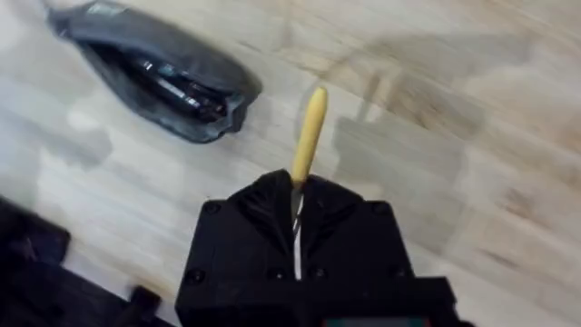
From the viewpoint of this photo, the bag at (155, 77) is 0.390 meters away.
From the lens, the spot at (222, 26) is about 0.401 meters away.
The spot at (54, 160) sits 0.491 meters from the camera.
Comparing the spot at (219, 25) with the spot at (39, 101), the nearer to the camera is the spot at (219, 25).
